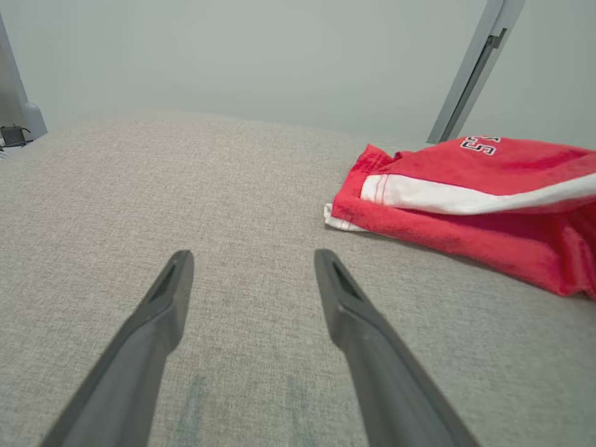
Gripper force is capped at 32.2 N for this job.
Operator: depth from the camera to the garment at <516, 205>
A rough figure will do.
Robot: 22 centimeters
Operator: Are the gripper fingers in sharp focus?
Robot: No, the gripper fingers look soft and blurry, especially toward the bottom of the frame.
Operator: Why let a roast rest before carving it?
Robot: So it keeps more of its juices.
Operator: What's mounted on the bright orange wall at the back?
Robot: The wall isn't orange, it's pale whitish.
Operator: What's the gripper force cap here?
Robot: The gripper force is capped at 32.2 N.
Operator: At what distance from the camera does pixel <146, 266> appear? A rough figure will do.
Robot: 18 centimeters
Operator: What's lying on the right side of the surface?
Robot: It's a red garment with white trim, loosely folded.
